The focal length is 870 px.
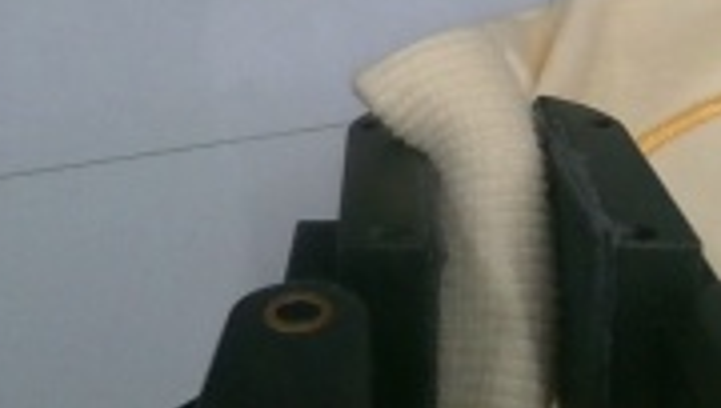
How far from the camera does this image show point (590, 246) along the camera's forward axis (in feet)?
0.255

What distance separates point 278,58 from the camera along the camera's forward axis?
0.495ft

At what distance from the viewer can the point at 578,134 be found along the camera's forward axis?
0.093 m

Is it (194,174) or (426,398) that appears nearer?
(426,398)

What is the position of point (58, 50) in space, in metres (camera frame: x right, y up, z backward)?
(-0.053, 0.027, -0.152)

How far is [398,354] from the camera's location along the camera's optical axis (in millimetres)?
77

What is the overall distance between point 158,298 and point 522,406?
6.9cm

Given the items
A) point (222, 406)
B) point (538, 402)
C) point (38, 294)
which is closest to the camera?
point (222, 406)

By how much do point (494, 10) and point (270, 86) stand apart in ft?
0.139

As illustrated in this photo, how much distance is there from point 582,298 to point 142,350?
0.249 feet

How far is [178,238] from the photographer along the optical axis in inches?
5.47

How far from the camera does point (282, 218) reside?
140 millimetres

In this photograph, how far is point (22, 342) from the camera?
0.133 m

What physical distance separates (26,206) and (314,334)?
0.291ft

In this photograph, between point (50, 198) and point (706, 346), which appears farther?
point (50, 198)

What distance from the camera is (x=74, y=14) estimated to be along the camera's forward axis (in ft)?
0.509

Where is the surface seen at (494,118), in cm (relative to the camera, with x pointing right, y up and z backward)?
(1.5, 0.9, -9.4)

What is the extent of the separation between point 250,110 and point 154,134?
0.016 metres

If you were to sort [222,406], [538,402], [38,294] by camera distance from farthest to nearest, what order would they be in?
[38,294], [538,402], [222,406]

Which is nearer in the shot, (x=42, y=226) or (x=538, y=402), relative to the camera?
(x=538, y=402)

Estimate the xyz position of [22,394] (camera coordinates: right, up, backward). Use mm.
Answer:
(-49, -27, -131)

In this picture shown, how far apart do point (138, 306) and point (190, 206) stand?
0.057ft

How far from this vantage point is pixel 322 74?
149mm
